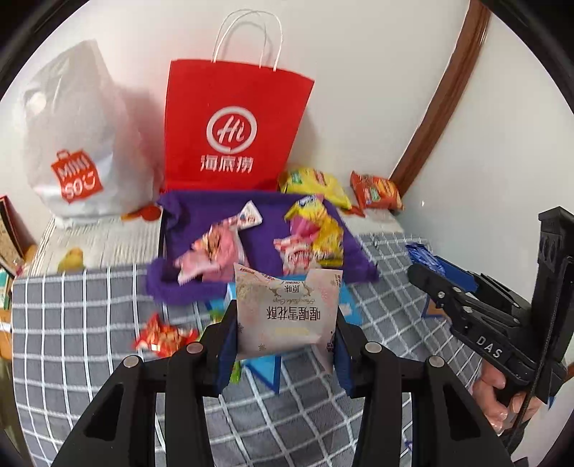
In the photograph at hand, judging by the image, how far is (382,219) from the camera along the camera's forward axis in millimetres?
573

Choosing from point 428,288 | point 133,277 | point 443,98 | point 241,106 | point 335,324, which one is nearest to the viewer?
point 335,324

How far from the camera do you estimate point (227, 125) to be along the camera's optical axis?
1.020ft

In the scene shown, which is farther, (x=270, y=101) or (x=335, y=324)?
(x=270, y=101)

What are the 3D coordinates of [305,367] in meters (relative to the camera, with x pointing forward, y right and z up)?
(0.254, 0.028, -0.151)

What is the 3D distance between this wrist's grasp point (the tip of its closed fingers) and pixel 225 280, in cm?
16.4

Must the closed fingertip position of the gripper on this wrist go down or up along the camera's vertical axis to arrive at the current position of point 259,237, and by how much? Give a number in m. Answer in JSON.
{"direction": "up", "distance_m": 0.055}

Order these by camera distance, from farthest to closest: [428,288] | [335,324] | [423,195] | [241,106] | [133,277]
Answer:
[423,195] → [241,106] → [133,277] → [428,288] → [335,324]

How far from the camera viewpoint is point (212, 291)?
25.9 cm

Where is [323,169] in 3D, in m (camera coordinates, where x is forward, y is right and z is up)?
(0.579, 0.114, 0.225)

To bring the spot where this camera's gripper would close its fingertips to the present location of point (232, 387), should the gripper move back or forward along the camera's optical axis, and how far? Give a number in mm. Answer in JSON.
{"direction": "forward", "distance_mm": 84}

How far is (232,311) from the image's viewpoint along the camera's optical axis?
101 millimetres

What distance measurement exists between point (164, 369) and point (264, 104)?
1.182ft

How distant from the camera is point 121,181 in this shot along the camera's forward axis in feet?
0.90

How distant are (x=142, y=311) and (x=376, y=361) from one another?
0.28m

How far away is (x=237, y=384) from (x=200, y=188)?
0.33 m

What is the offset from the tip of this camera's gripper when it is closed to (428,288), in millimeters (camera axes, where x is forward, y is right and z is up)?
(11, 112, 5)

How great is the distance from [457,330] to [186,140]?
16.13 inches

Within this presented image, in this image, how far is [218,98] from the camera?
0.27 meters

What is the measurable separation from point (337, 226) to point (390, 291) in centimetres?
17.0

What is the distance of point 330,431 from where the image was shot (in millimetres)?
193

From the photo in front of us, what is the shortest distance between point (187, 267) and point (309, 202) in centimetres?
23.5

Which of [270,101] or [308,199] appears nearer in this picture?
[270,101]

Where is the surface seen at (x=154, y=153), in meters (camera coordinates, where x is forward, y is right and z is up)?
(0.357, -0.256, 0.192)

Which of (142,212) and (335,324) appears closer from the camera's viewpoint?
(335,324)

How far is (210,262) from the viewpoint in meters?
0.27

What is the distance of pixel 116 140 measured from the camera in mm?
223
